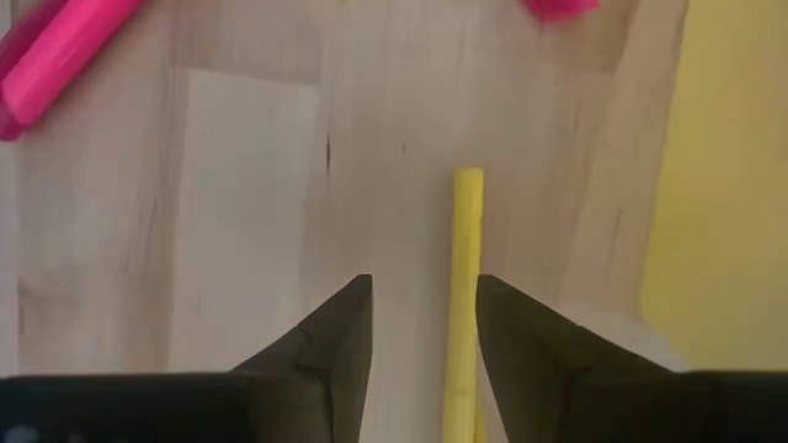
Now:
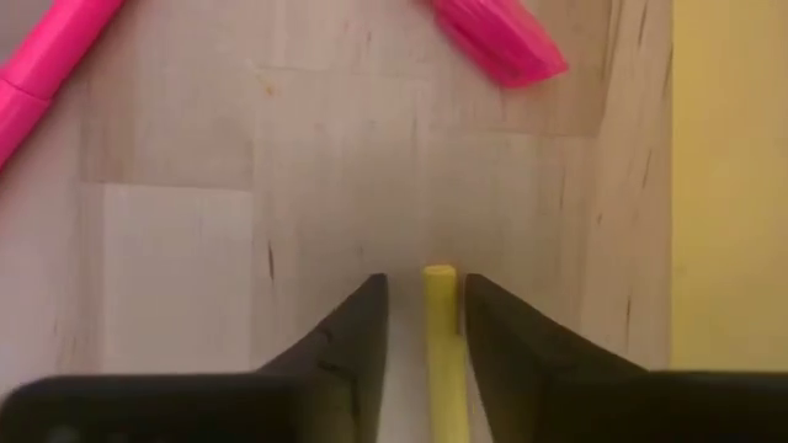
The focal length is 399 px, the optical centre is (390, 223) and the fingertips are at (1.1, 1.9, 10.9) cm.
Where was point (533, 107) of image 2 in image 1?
[565, 40]
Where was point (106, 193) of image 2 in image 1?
[191, 77]
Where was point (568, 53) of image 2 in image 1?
out of view
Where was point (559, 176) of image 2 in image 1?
[577, 103]
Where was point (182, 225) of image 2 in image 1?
[254, 112]
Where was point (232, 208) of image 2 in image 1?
[298, 102]
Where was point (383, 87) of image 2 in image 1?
[440, 9]
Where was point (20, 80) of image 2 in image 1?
out of view
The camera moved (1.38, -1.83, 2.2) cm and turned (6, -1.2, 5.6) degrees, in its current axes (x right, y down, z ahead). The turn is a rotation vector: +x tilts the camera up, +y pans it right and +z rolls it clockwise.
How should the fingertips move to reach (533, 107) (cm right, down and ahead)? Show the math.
Same point in image 1: (565, 40)
Lens distortion: small
With the camera's turn undone = (565, 40) rotated by (-6, 1.2, -5.6) degrees = (551, 71)
Parallax in y = 71 - 107 = -36 px
Pixels from centre = 71 - 223 = -152 px
Depth = (focal length × move down - pixels from centre × move ahead) / parallax = (399 × (-1.83) - (-152) × 2.2) / (-36) = (-730.17 - (-334.4)) / (-36) = -395.77 / (-36) = 11.0 cm
Right of the camera = (x - centre x) × depth / focal length = (533 - 390) × 11.0 / 399 = 3.9 cm
Down from the camera = (y - centre y) × depth / focal length = (107 - 223) × 11.0 / 399 = -3.2 cm
Offset = (right, down, depth) - fingertips = (3.9, -3.2, 11.0) - (1.1, 1.9, 10.9) = (2.8, -5.1, 0.1) cm
Between the fingers? no
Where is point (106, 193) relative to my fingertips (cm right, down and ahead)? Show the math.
Same point in image 1: (191, 77)
Lens distortion: small
With the camera's turn undone = (191, 77) rotated by (-6, 1.2, -5.6) degrees = (196, 143)
Parallax in x = 196 - 106 = 90 px
Pixels from centre = 196 - 390 = -194 px
Depth = (focal length × move right - pixels from centre × move ahead) / parallax = (399 × 1.38 - (-194) × 2.2) / 90 = (550.62 - (-426.8)) / 90 = 977.42 / 90 = 10.9 cm
Right of the camera = (x - centre x) × depth / focal length = (106 - 390) × 10.9 / 399 = -7.8 cm
Down from the camera = (y - centre y) × depth / focal length = (193 - 223) × 10.9 / 399 = -0.8 cm
Offset = (right, down, depth) - fingertips = (-7.8, -0.8, 10.9) - (1.1, 1.9, 10.9) = (-8.9, -2.7, 0.0) cm
Between the fingers? no
